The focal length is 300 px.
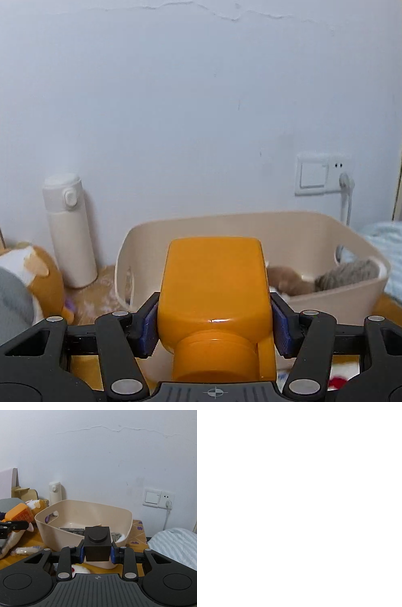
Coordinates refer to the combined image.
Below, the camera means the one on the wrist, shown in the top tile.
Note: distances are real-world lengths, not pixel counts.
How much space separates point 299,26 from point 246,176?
13.17 inches

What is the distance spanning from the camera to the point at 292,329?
3.94 inches

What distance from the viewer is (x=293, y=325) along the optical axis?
102mm

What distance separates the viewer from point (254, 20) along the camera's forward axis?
0.488 metres

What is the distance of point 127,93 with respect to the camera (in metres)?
0.462

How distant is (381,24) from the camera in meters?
0.573

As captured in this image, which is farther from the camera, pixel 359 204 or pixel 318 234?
pixel 359 204

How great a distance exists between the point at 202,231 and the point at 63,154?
260 millimetres

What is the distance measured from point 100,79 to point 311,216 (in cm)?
39.6

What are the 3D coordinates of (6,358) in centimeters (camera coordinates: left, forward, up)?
(5.4, 6.1, -4.1)

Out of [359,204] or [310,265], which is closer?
[310,265]

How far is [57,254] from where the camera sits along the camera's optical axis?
43.9 cm

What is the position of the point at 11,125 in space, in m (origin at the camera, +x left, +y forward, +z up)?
(0.307, 0.409, 0.128)

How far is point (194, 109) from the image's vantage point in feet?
1.666

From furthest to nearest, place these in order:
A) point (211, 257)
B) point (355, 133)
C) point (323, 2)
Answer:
point (355, 133) → point (323, 2) → point (211, 257)

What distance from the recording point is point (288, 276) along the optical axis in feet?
1.223

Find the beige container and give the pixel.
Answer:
[337, 285]

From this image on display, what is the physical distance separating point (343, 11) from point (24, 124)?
68.4 cm
